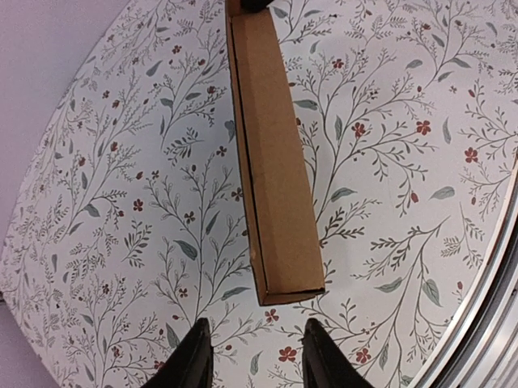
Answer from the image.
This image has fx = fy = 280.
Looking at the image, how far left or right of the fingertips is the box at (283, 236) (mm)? My estimate is 13 mm to the right.
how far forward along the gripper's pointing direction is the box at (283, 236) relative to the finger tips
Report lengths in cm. Estimated 5.6 cm.
